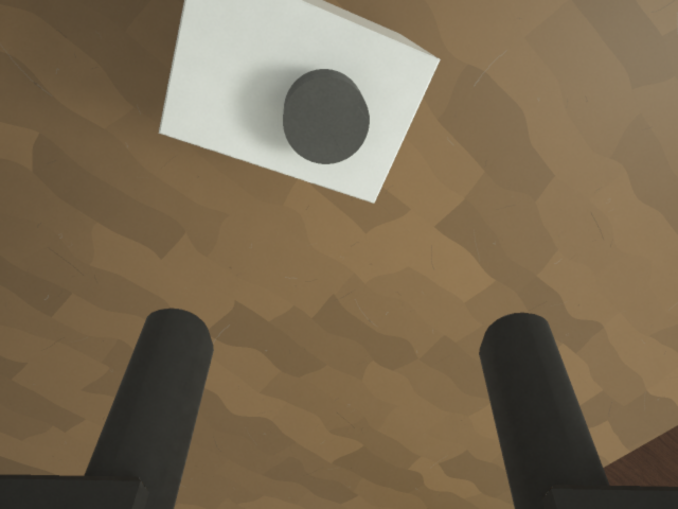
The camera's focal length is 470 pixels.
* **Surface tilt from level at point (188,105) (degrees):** 0
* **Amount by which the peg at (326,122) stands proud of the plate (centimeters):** 1.1
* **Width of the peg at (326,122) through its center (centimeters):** 2.3
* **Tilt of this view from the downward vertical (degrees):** 32
